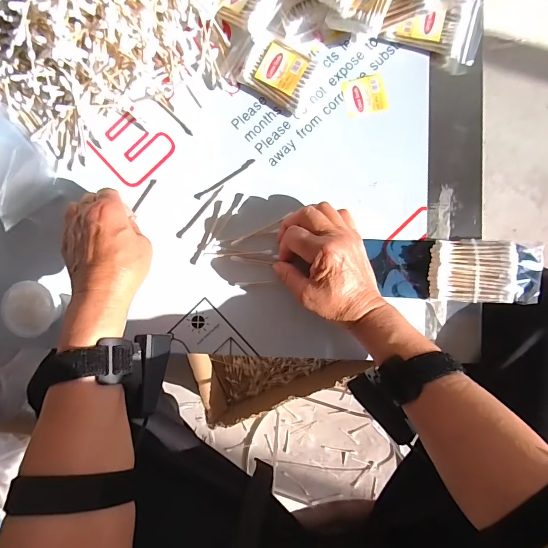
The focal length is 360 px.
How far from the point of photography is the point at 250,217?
0.386m

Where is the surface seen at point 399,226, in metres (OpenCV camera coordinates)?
(0.132, -0.050, 0.381)

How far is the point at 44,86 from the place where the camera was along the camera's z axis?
0.369m

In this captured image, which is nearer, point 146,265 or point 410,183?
point 146,265

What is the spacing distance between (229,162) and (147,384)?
9.30 inches

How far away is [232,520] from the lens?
0.355 meters

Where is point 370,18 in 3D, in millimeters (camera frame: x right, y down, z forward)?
(92, -245, 348)

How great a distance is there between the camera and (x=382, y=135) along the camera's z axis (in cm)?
38.7

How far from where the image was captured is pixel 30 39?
32.8cm

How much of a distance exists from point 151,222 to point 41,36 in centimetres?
18.9

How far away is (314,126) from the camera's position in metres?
0.388

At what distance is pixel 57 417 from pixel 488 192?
0.949 metres

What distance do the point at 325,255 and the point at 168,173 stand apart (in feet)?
0.644

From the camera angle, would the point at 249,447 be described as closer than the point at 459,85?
No

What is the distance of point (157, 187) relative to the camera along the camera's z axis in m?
0.391

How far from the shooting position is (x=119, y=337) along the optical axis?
0.970ft

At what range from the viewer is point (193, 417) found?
0.829m

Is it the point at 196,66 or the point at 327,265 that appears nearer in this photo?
the point at 327,265

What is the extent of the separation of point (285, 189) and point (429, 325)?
20.7 centimetres

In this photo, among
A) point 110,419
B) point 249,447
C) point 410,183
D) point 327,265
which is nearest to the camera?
point 110,419

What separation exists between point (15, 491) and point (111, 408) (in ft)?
0.235

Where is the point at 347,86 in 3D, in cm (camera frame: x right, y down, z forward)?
(7.8, -20.0, 38.7)

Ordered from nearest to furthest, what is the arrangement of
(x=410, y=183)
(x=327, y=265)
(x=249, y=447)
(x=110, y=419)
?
(x=110, y=419)
(x=327, y=265)
(x=410, y=183)
(x=249, y=447)
